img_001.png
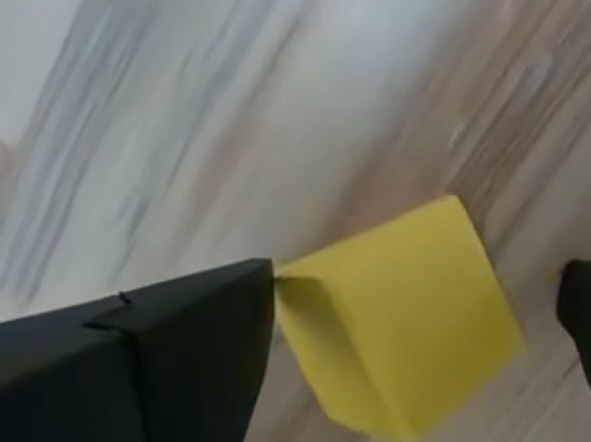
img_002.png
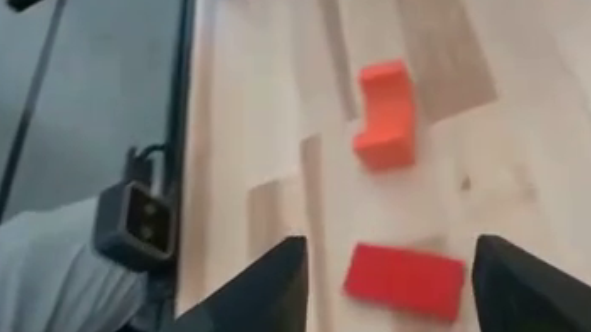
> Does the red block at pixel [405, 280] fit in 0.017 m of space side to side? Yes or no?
no
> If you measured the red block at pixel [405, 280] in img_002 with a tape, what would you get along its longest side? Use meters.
0.06 m
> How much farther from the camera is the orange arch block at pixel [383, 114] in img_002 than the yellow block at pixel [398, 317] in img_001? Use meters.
0.24 m
